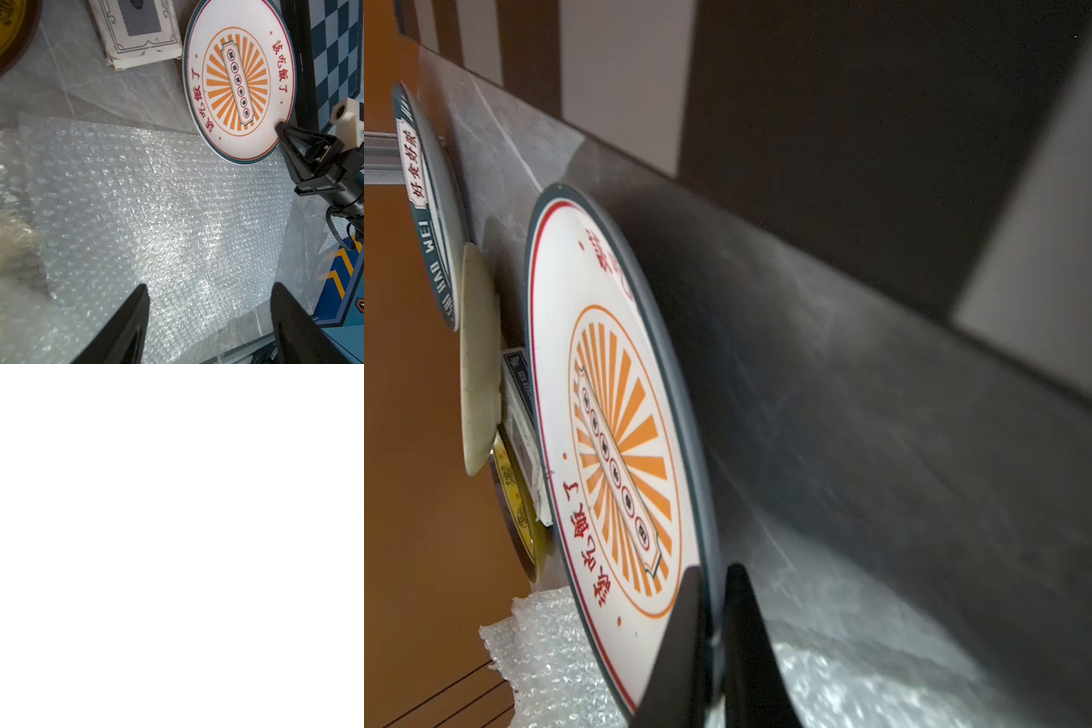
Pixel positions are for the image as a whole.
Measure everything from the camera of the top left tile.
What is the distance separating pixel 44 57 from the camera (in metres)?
0.155

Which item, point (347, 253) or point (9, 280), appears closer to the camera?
point (9, 280)

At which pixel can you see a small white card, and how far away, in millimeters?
(137,32), 160 millimeters

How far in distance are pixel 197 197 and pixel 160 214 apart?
0.166ft

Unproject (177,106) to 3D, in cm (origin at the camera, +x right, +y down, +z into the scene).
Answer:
(-0.3, -7.3, 21.2)

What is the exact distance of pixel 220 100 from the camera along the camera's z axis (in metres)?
0.224

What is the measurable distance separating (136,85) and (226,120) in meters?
0.103

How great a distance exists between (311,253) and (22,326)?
57.6 centimetres

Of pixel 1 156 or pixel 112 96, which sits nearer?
pixel 1 156

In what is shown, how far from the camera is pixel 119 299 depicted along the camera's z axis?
23.7 cm

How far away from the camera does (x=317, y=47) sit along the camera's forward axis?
249 millimetres

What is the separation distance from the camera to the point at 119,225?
0.215 meters

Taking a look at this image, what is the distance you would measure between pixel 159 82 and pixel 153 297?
23.2 centimetres

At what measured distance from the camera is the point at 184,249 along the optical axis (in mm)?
268

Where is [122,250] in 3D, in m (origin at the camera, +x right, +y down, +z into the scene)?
(-0.059, 0.065, 0.223)

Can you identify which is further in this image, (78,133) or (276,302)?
(78,133)

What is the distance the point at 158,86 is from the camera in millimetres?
197

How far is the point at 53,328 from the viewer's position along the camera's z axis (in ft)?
0.684
